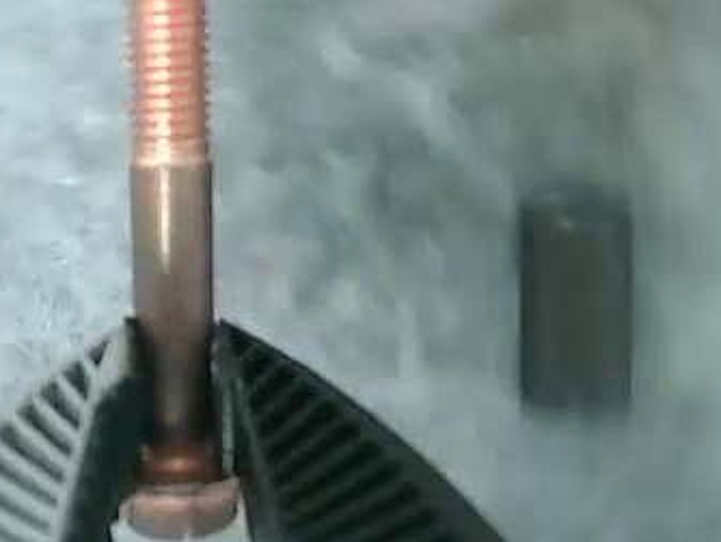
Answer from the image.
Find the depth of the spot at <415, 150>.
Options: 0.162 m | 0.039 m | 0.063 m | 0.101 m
0.162 m
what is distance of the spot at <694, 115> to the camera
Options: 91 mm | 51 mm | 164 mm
164 mm
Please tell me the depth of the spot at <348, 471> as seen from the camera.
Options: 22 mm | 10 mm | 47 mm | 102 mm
102 mm
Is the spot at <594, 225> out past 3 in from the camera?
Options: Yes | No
Yes
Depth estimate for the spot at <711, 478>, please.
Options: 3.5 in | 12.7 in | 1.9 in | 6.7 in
6.7 in
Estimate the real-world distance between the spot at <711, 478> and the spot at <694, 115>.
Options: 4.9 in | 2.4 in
2.4 in
